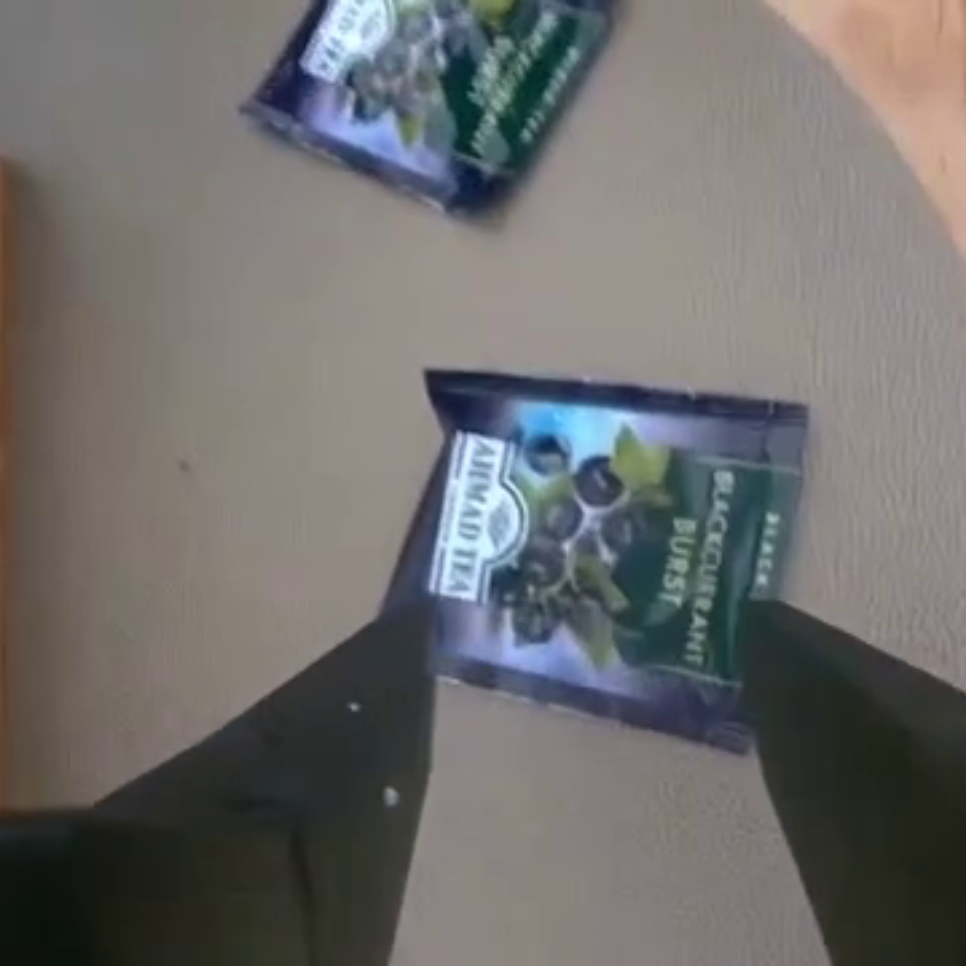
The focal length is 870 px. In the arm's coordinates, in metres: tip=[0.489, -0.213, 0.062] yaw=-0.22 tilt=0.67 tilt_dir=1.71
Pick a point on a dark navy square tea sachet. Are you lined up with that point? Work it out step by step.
Dark navy square tea sachet: at (610, 559)
Going straight down, the gripper lands at: (657, 665)
Gap right in the image ≈ -0.008 m
Gap up in the image ≈ 0.020 m
Image right, in the arm's axes = (cos(yaw), sin(yaw)) = (cos(-0.22), sin(-0.22)) = (0.976, -0.218)
Image up, in the arm's axes = (-sin(yaw), cos(yaw)) = (0.218, 0.976)
Move = gap right × image right + gap up × image up = -0.008 × (0.976, -0.218) + 0.020 × (0.218, 0.976) = (-0.003, 0.021) m
New position = tip + move = (0.489, -0.213) + (-0.003, 0.021) = (0.486, -0.192) m
Length of the move = √((-0.003)² + 0.021²) = 0.021 m
Lined up (within 0.02 m)? 0.021 ≥ 0.02, so no
